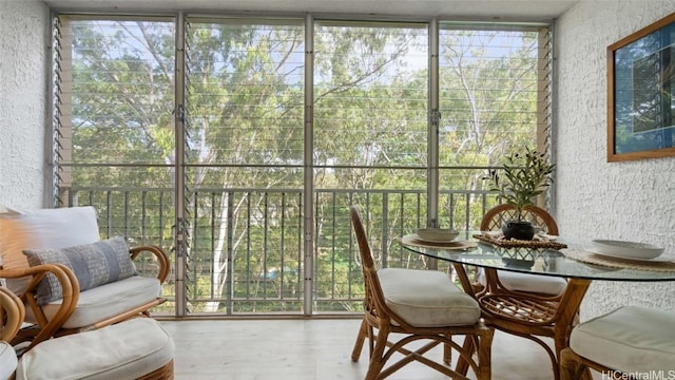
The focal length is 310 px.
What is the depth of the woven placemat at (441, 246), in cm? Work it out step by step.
Opposite edges: (400, 239), (477, 245)
True size ≈ 40.1 cm
Size in the image = √((477 − 400)² + (245 − 239)²) = 77 px
Depth = focal length × true size / size in the image = 310 × 40.1 / 77 = 161.4 cm
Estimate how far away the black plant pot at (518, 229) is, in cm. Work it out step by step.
Opposite edges: (501, 229), (534, 230)
True size ≈ 17.6 cm
Size in the image = √((534 − 501)² + (230 − 229)²) = 33 px
Depth = focal length × true size / size in the image = 310 × 17.6 / 33 = 165.3 cm
